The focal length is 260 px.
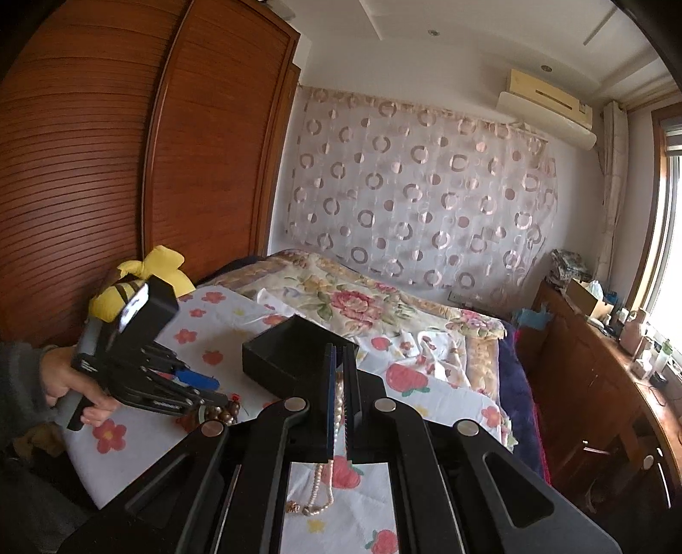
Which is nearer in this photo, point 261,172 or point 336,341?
point 336,341

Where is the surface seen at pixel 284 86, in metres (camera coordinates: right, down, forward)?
(-0.310, -1.057, 1.160)

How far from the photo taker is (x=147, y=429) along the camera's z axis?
221 mm

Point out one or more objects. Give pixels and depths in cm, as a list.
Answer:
- flowered white bedsheet (340, 513): 19.4 cm

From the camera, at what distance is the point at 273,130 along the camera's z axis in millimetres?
1263

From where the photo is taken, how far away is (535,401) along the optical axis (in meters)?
1.218

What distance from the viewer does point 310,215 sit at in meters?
2.340

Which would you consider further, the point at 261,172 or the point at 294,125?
the point at 294,125

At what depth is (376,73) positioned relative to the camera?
1.767 m

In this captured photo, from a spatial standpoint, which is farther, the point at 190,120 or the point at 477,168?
the point at 477,168

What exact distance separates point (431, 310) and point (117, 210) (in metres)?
1.495

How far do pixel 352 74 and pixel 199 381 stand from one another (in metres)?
2.494

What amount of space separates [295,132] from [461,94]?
58.77 inches

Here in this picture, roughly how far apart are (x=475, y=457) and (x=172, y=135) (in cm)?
111.7

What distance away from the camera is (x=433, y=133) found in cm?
177.3

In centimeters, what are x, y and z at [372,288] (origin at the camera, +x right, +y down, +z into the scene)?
(17.5, 6.5, 146.2)

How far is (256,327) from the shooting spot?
1.591 feet

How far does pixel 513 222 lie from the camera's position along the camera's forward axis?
1.711m
